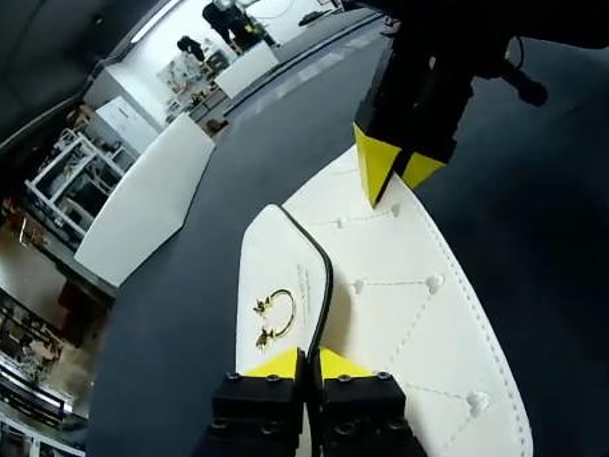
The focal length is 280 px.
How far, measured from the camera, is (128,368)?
1.094 feet

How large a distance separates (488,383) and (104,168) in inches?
179.17

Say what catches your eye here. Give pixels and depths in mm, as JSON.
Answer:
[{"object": "gold clasp", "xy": [275, 309], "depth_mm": 148}]

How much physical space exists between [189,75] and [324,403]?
244.95 inches

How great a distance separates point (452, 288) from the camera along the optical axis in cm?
9.2

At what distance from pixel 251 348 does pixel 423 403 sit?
0.104 m

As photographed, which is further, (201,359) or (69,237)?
(69,237)

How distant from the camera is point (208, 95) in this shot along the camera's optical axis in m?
5.040

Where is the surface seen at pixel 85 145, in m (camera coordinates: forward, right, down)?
(3.131, -3.227, -1.305)

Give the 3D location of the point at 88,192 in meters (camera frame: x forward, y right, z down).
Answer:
(2.927, -2.859, -0.544)

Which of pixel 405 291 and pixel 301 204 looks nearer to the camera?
pixel 405 291

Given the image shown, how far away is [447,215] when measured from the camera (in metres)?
0.190

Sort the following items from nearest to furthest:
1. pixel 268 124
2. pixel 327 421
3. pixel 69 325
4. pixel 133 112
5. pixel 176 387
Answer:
pixel 327 421 → pixel 176 387 → pixel 268 124 → pixel 69 325 → pixel 133 112

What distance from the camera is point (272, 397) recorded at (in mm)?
73

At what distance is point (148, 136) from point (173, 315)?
530.7cm

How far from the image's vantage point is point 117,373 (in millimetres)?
347

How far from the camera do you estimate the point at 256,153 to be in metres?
0.513

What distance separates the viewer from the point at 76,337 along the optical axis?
9.769ft
